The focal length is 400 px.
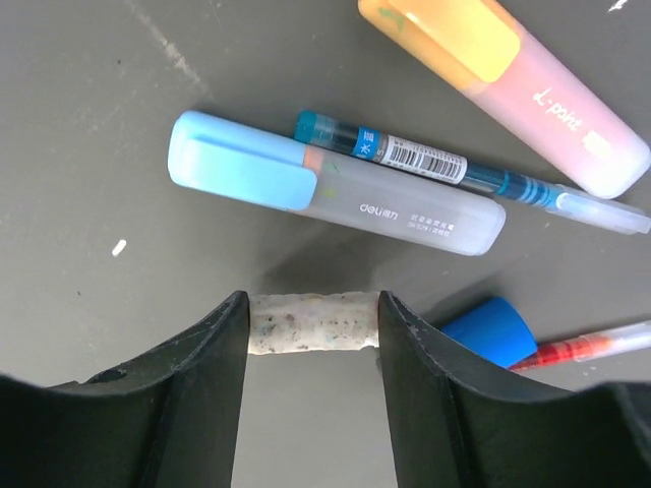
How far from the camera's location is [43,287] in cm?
15.2

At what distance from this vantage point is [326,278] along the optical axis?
0.165 meters

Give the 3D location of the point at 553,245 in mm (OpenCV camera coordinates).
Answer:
(98, -1, 170)

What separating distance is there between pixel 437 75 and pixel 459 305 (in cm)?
10.3

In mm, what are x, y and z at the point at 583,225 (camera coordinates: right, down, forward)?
(108, -9, 166)

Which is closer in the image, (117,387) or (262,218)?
(117,387)

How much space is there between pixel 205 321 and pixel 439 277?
103 millimetres

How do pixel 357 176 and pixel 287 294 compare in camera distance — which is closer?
pixel 357 176

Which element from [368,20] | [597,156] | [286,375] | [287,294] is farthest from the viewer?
[286,375]

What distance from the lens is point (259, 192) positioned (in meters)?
0.124

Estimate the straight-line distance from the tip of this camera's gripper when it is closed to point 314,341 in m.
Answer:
0.014

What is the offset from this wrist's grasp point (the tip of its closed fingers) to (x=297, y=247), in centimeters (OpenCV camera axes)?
(-0.7, -2.0, 0.7)

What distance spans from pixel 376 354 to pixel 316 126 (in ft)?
0.378

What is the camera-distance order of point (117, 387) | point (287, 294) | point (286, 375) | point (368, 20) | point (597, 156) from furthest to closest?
point (286, 375) > point (287, 294) > point (597, 156) > point (368, 20) > point (117, 387)

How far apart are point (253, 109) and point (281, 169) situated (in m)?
0.023

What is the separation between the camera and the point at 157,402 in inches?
2.32

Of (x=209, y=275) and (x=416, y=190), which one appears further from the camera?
(x=209, y=275)

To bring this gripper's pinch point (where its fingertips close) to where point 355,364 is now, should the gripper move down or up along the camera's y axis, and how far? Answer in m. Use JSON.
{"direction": "down", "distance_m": 0.037}

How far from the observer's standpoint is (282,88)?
125mm

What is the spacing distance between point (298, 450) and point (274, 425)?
29 millimetres

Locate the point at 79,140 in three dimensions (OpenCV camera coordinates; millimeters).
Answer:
(-78, -34, 126)

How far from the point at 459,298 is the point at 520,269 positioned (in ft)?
0.095

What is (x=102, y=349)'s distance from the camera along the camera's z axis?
0.171 metres

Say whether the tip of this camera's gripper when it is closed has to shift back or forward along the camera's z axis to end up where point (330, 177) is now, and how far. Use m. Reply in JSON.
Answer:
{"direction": "back", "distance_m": 0.025}

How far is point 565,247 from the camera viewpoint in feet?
0.560

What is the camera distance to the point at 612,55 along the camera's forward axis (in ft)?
0.429

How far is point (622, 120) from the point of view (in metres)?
0.143
